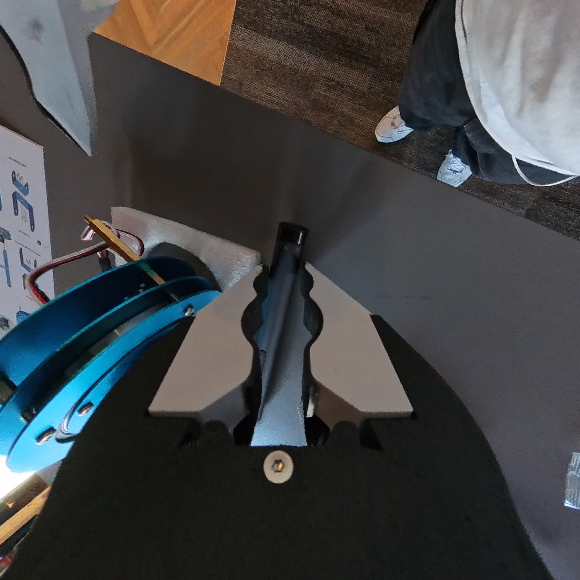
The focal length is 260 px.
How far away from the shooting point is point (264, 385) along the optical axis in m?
0.186

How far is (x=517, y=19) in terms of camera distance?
0.675 ft

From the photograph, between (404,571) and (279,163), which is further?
(279,163)

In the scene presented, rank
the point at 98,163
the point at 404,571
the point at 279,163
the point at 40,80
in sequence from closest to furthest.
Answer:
the point at 404,571 < the point at 40,80 < the point at 279,163 < the point at 98,163

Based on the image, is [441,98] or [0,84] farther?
[441,98]

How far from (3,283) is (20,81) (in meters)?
0.222

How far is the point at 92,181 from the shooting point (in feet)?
0.647

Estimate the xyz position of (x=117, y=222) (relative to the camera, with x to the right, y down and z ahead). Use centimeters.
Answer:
(-12.4, -4.9, 18.1)

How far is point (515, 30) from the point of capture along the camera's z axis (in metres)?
0.213

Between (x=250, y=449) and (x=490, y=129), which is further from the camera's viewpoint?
(x=490, y=129)

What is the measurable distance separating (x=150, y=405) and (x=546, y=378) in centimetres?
17.2

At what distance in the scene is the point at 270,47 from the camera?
1100 millimetres

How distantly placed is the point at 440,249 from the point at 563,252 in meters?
0.045

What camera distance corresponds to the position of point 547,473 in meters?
0.140

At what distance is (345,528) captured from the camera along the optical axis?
0.043 meters

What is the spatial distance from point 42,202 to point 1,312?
19.3 cm

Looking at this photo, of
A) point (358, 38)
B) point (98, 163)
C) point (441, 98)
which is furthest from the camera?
point (358, 38)

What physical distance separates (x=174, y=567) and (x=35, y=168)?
1.007 feet

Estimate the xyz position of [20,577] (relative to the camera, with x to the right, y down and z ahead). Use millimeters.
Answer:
(-43, 46, 40)

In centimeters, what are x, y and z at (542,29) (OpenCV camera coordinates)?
(18.8, -19.4, 19.2)

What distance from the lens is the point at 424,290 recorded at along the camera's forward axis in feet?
0.440

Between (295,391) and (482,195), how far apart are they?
3.995 ft

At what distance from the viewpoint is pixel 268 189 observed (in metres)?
0.148
